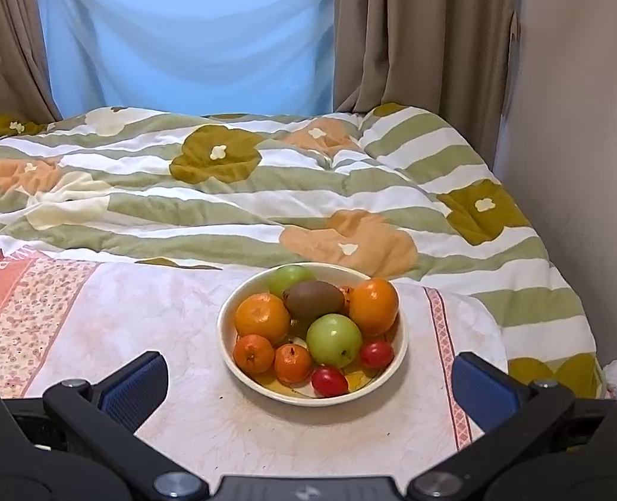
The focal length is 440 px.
Q: How far is the surface at x=171, y=312 beyond the pale cloth at x=193, y=421 as seen from the camera? Tell me briefly.
A: Around 0.114 metres, I think.
Q: What is the direct line distance between the cream bowl at x=309, y=399 and the pale cloth at x=193, y=421? Tell me briefly.
A: 0.117 metres
Q: Check whether the surface at x=283, y=33 lies at a greater depth than the cream bowl at x=309, y=399.
A: Yes
Q: Please tell me the depth of the surface at x=160, y=332 as seen from the camera. Tell me briefly.
A: 0.484 metres, roughly.
Q: am i right that the surface at x=142, y=135 is further from camera than the surface at x=263, y=333
A: Yes
